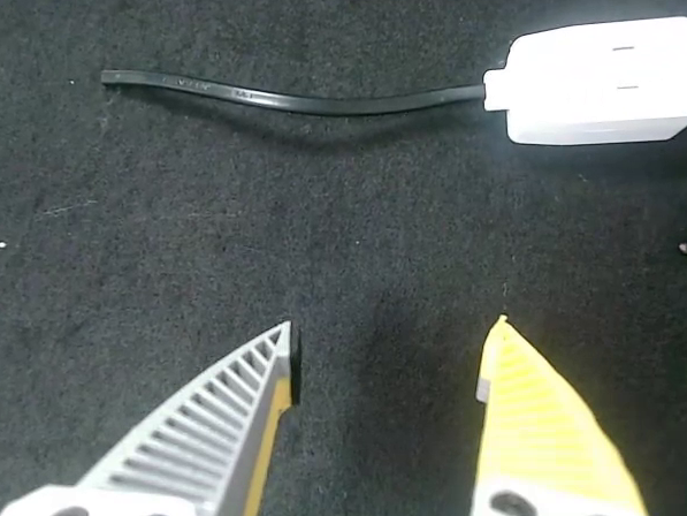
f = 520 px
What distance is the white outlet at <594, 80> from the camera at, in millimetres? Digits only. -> 150
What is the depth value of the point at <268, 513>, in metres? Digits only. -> 0.152
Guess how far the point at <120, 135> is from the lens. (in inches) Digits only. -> 6.9
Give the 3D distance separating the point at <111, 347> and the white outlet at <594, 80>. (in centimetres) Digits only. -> 16.3
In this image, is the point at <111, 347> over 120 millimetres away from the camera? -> yes
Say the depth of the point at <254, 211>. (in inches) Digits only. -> 6.6
